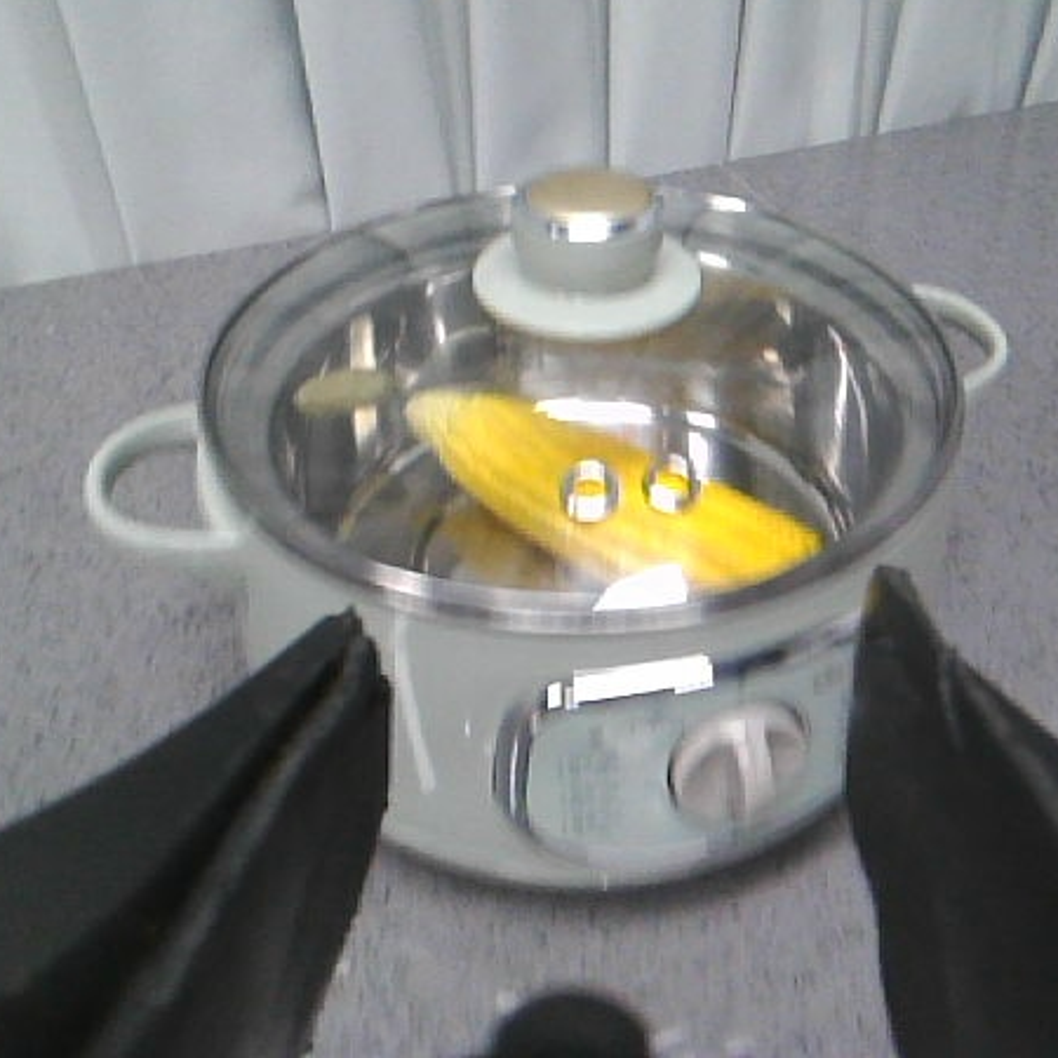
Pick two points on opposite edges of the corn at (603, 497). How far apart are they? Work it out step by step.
Physical size ≈ 4.8 cm
Endpoints: (574, 565), (628, 443)
Size in the image = sqrt((628 - 574)^2 + (565 - 443)^2) = 133 px
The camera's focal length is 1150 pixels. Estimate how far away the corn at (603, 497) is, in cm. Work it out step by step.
Distance from the camera = focal length * physical size / size in the image = 1150 * 4.8 / 133 = 41.5 cm
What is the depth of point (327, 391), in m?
0.386
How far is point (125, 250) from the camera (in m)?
0.679
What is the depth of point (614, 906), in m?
0.367
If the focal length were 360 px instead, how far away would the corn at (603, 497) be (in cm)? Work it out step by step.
Distance from the camera = focal length * physical size / size in the image = 360 * 4.8 / 133 = 13.0 cm
